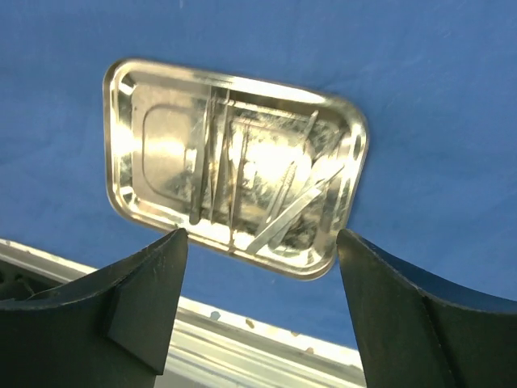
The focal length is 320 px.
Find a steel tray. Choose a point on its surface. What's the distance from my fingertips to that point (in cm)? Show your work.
Where the fingertips would meet: at (262, 237), depth ≈ 14.9 cm
Steel tray: at (246, 163), depth ≈ 28.2 cm
Forward = object depth - fingertip depth = 28.2 - 14.9 = 13.3 cm
Right of the fingertips ≈ -1.5 cm
Down from the fingertips ≈ -4.9 cm
Distance = √(forward² + right² + down²) = √(13.3² + (-1.5)² + (-4.9)²) = 14.3 cm
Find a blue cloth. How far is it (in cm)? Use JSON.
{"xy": [428, 68], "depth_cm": 21.2}
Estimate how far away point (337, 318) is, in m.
0.303
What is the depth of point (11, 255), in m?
0.457
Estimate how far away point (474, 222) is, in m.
0.234
